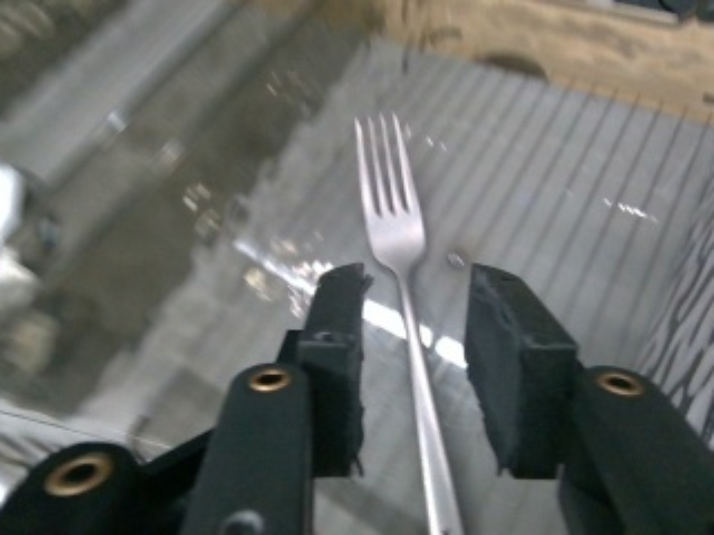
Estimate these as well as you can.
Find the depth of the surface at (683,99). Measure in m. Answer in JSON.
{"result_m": 0.213}
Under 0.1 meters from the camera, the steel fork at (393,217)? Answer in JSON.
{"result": false}
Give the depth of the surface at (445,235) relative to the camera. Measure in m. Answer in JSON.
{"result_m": 0.205}
